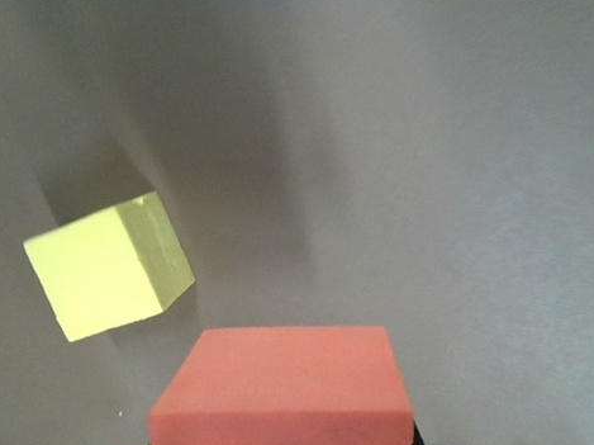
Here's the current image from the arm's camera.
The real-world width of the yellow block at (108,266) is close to 8.0 centimetres.
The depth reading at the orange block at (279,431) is 10.6 centimetres.
